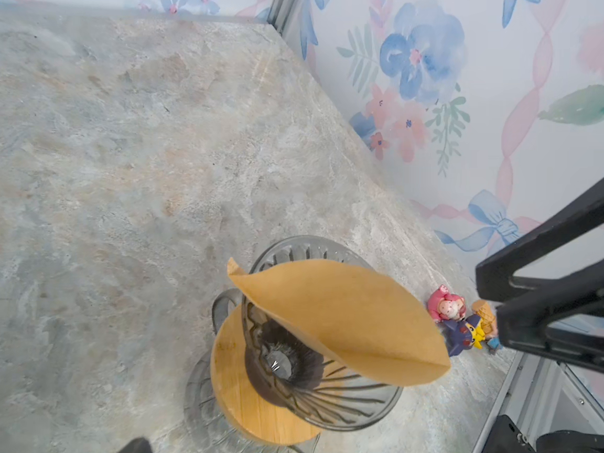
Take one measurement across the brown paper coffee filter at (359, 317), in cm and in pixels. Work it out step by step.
True span ~ 10.8 cm
Opposite edges: (266, 270), (450, 364)
Apparent span = sqrt((450 - 266)**2 + (364 - 270)**2) = 207 px
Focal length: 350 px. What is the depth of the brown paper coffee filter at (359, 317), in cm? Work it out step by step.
Distance = focal length * true span / apparent span = 350 * 10.8 / 207 = 18.3 cm
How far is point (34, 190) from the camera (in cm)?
32.7
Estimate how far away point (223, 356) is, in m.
0.229
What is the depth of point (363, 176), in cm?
58.8
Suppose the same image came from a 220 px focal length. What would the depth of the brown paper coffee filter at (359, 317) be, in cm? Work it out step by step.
Distance = focal length * true span / apparent span = 220 * 10.8 / 207 = 11.5 cm
